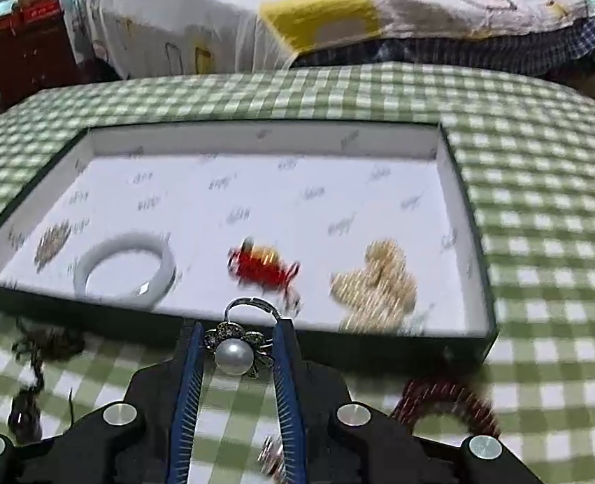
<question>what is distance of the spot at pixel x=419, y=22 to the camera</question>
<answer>roughly 72.7 cm</answer>
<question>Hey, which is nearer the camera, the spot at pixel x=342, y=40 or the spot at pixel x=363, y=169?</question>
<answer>the spot at pixel x=363, y=169</answer>
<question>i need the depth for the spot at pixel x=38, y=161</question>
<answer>roughly 40.5 cm</answer>
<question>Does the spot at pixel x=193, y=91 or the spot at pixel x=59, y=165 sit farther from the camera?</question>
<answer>the spot at pixel x=193, y=91</answer>
